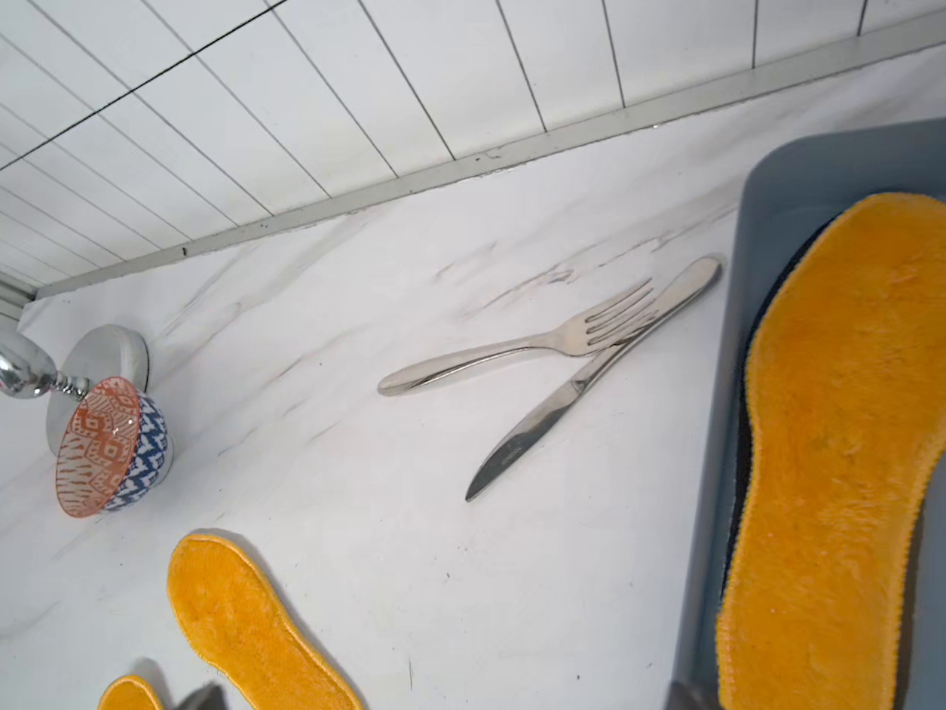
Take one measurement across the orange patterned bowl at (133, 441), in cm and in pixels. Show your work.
Physical size ≈ 12.3 cm
Edge pixels: (58, 501), (154, 405)
Apparent size = sqrt((154 - 58)^2 + (501 - 405)^2) = 136 px
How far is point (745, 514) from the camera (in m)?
0.233
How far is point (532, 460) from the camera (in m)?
0.304
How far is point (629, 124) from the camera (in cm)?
35.1
